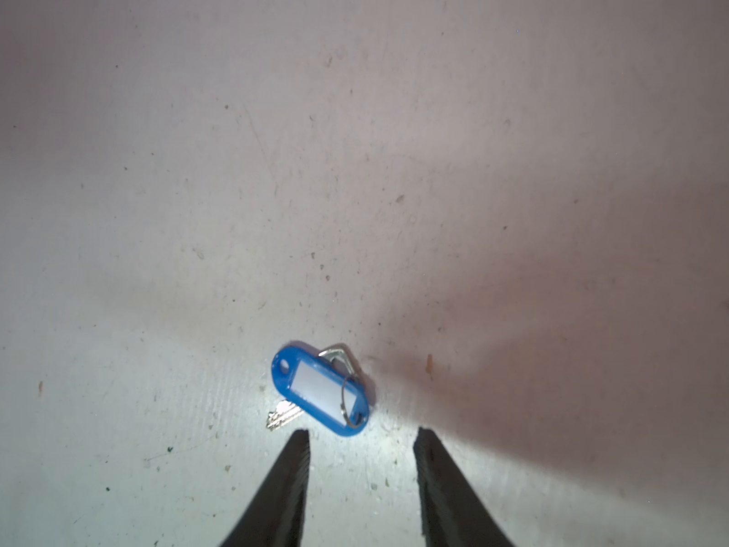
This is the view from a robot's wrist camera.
(1) Where along the depth axis is point (141,312), counting from the camera?
Solution: The camera is 163 millimetres from point (141,312).
(2) Point (441,232) and point (111,447): which one is nearer to the camera?
Solution: Point (441,232) is closest.
(3) Which has the larger distance to the camera, point (98,95) or point (649,145)?
Solution: My answer is point (98,95).
(4) Does point (714,509) sit beyond the 60 millimetres mark from the camera? Answer yes or no.
Solution: Yes
(5) How far does point (697,302) lie from the point of view of this shot?
Solution: Roughly 96 millimetres from the viewpoint.
(6) distance point (714,509) and point (111,447)
Solution: Somewhere around 267 millimetres.
(7) What is the direct line distance between point (141,312) and point (697,302)?
Solution: About 234 millimetres apart.
